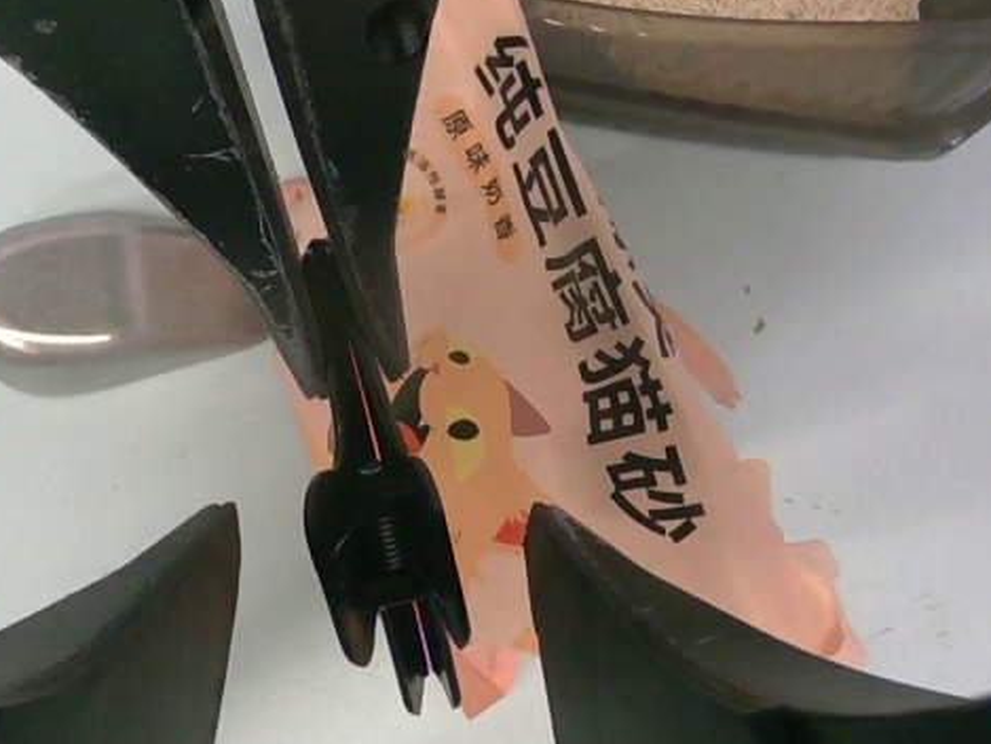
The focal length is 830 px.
Would the litter box at 907,91 be too far for the gripper if its fingertips can move just 150 mm? Return a boolean.
true
Horizontally in the photo, is the path from the litter box at 907,91 to the bag at 558,387 to the right or to the left?
left
With respect to the black clip, where is the litter box at 907,91 in depth from the camera: farther or closer?
farther
To reach the black clip in this image, which way should the bag at 558,387 go vertically?
down
